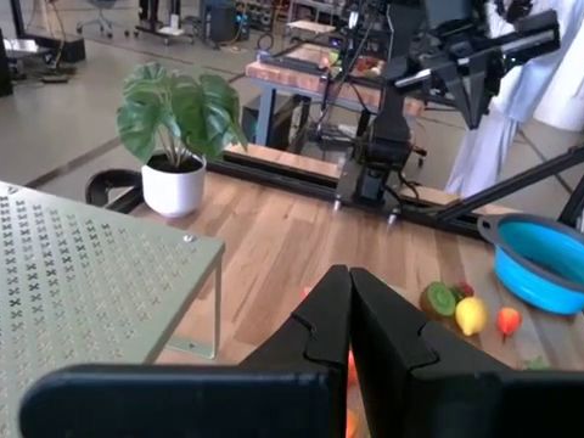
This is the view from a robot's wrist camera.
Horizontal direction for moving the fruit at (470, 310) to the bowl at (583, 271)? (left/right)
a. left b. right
b.
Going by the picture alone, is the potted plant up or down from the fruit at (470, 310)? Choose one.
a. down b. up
b.
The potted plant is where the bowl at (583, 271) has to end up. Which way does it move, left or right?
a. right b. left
b.
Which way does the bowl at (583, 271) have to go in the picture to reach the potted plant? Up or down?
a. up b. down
a.
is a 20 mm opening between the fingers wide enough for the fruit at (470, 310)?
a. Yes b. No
b.
